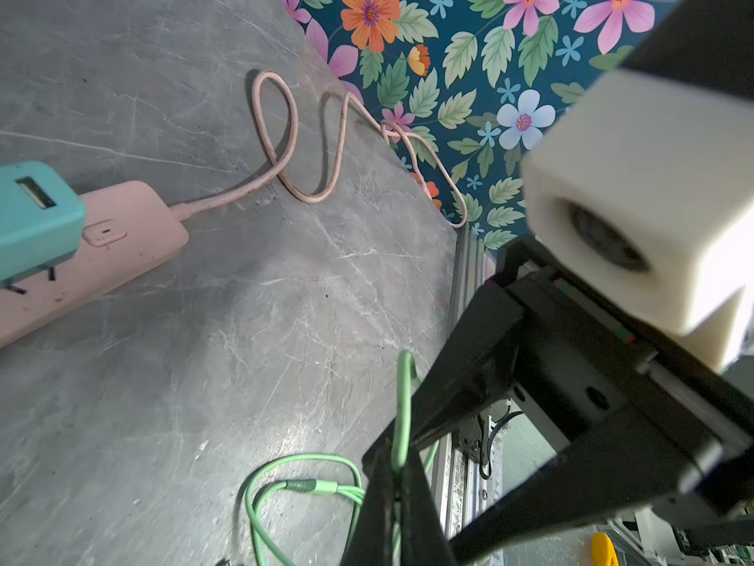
depth reading for the pink power strip at (113, 249)	17.2cm
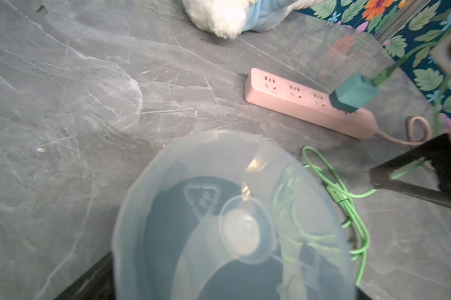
depth reading for the pink power strip at (295, 104)	26.4cm
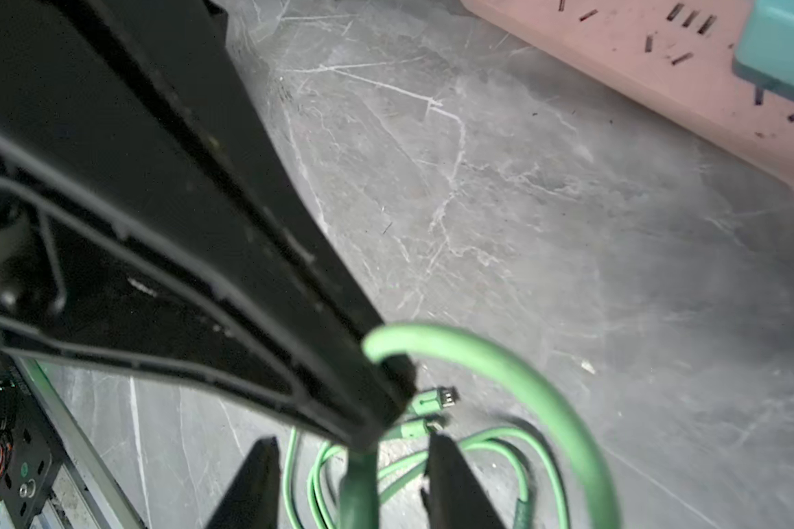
depth reading for the pink power strip	18.8cm
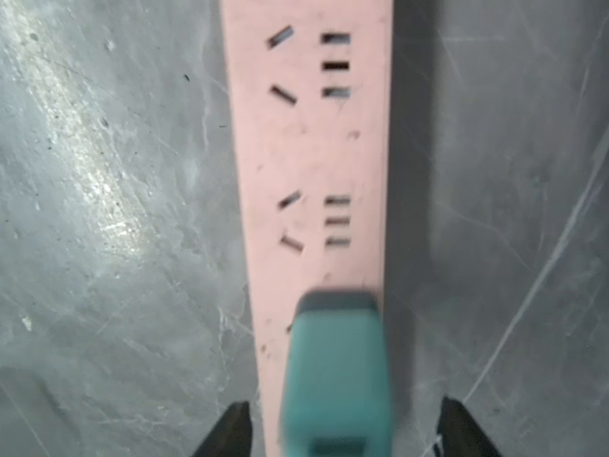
depth reading for the pink power strip	10.1cm
